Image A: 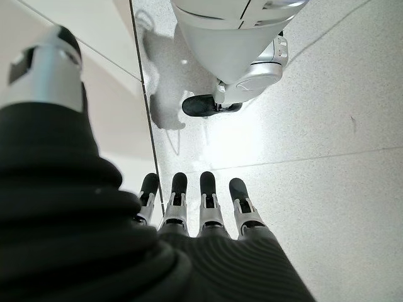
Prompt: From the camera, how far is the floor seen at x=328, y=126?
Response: 61.9 centimetres

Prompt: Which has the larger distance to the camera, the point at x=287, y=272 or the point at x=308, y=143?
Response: the point at x=308, y=143

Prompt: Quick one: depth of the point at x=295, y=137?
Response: 62.1 centimetres

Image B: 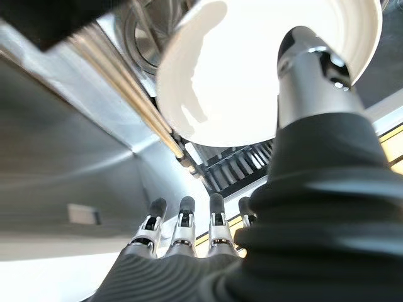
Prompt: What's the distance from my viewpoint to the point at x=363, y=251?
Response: 4.3 centimetres

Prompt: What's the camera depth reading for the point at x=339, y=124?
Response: 6.1 centimetres

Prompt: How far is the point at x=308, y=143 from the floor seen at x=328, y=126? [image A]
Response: 7.8 centimetres

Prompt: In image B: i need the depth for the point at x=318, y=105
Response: 6.6 centimetres

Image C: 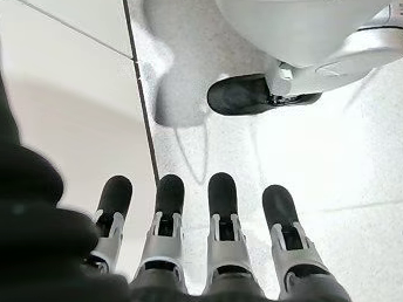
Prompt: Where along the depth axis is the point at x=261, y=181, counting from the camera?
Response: 62.3 centimetres

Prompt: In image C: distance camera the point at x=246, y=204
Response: 62.7 centimetres

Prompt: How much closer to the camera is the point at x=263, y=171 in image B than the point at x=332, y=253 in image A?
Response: 25.7 centimetres

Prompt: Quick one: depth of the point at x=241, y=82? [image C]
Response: 58.8 centimetres

